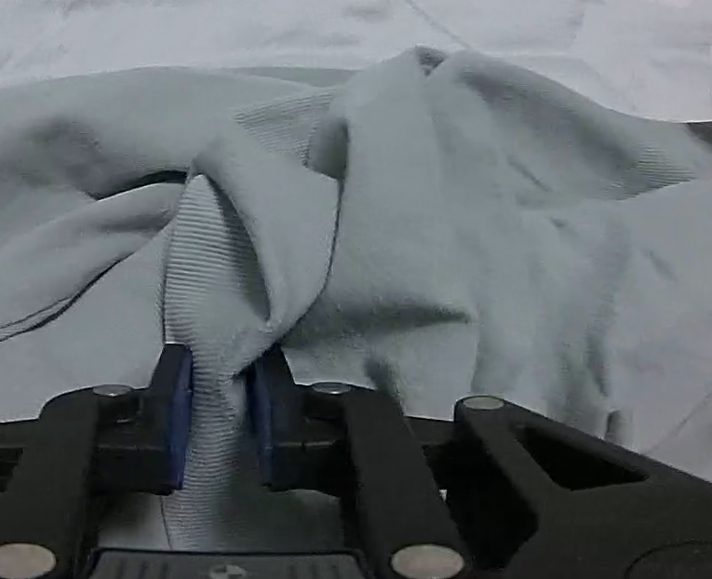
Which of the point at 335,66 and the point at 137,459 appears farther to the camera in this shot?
the point at 335,66

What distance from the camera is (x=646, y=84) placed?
293mm

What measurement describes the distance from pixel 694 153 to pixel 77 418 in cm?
21.4

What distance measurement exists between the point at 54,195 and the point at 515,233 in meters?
0.124

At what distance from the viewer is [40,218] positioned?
15.8 cm

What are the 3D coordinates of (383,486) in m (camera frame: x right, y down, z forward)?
(0.004, 0.024, 0.081)

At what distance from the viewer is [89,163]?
161 mm

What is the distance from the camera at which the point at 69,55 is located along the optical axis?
7.70 inches

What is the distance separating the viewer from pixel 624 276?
0.636 feet

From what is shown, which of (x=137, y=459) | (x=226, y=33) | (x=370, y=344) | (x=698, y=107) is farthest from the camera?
(x=698, y=107)

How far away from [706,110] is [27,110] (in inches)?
12.02

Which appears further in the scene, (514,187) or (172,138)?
(514,187)

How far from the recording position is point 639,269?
0.641ft

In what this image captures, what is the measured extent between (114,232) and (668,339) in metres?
0.157

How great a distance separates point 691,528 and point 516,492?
0.022 metres

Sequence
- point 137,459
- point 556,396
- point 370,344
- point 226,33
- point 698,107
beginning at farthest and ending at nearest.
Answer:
point 698,107 > point 226,33 > point 556,396 > point 370,344 > point 137,459

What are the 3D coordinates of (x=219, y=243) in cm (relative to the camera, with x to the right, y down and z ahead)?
(-2.9, -1.0, 14.8)

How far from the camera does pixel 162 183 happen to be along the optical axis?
16.6 cm

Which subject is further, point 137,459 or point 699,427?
point 699,427

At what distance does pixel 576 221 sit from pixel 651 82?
0.463ft

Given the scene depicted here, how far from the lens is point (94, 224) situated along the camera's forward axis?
0.156 metres

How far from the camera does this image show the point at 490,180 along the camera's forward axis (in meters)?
0.192

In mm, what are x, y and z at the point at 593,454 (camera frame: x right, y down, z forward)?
(33, 23, 89)
